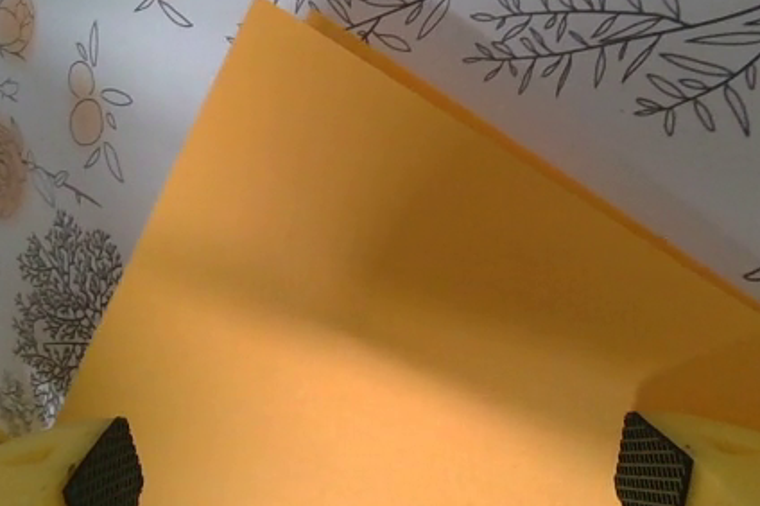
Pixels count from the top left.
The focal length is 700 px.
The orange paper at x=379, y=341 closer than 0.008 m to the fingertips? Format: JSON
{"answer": false}
